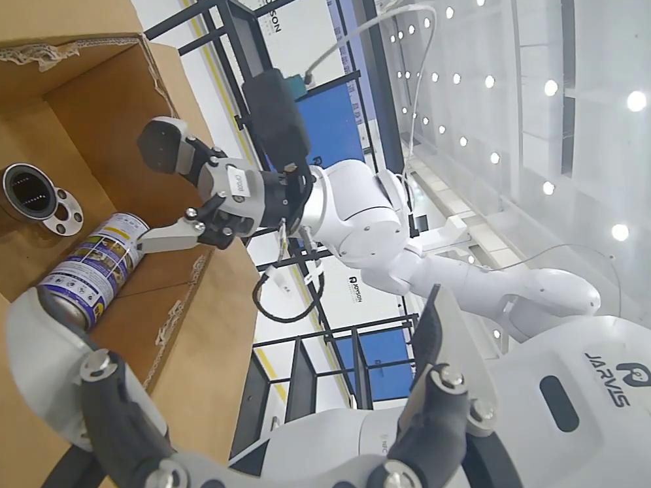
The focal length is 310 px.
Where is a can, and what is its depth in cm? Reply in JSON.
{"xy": [96, 266], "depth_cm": 32.7}
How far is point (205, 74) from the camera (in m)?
2.677
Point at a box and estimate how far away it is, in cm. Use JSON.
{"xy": [96, 88], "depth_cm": 35.9}
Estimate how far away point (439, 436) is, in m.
0.064
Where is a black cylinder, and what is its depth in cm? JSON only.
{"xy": [4, 201], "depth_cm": 24.3}
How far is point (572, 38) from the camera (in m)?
3.219
